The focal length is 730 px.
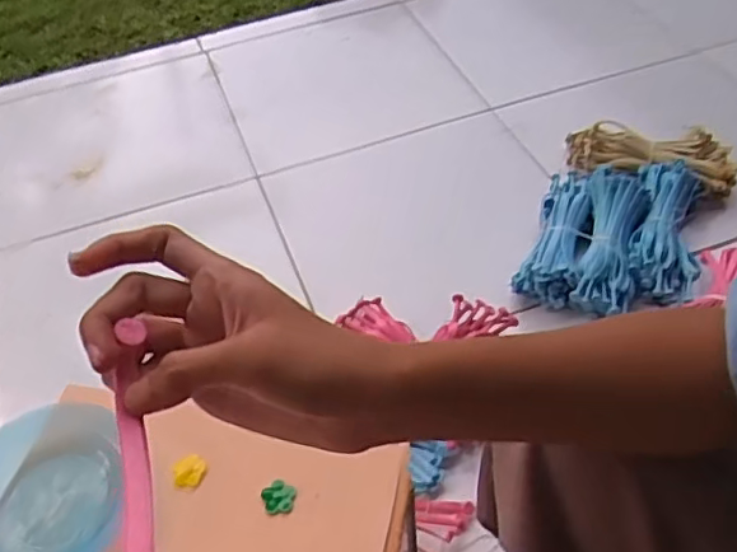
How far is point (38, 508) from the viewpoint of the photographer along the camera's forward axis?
19.88 inches

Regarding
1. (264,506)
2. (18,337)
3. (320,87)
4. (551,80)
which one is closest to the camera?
(264,506)

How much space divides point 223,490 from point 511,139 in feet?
2.45

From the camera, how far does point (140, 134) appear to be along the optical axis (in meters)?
1.31

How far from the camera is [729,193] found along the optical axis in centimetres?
97.3

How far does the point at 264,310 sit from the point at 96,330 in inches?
2.51

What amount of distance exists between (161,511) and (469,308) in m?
0.39

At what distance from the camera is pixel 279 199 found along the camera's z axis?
1.12 m

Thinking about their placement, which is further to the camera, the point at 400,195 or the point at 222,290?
the point at 400,195

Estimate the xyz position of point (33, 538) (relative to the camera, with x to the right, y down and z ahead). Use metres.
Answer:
(-0.225, 0.177, 0.487)

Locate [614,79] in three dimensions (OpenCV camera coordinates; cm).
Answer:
(38.6, -30.9, 115.5)

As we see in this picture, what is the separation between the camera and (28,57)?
178.4cm

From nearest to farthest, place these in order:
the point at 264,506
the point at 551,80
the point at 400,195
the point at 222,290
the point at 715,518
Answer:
the point at 222,290
the point at 715,518
the point at 264,506
the point at 400,195
the point at 551,80

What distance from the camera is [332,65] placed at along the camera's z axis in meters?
1.32

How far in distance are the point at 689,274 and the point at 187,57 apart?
901 millimetres

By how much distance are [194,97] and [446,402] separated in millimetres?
1095

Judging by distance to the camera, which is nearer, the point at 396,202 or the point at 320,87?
the point at 396,202

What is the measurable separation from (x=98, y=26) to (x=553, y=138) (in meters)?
1.27

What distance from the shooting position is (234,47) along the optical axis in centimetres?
127.1

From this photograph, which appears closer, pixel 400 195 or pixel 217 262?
pixel 217 262

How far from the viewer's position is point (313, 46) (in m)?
1.29

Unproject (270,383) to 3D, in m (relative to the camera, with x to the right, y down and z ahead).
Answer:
(-0.037, 0.040, 0.272)

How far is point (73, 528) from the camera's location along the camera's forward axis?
500 mm
